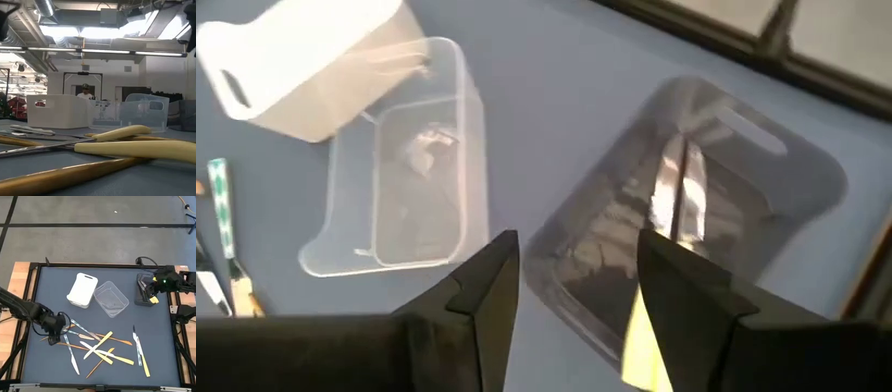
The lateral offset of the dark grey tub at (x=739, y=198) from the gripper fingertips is 0.165 metres to the right.
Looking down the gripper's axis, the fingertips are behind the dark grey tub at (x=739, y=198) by 0.194 metres.
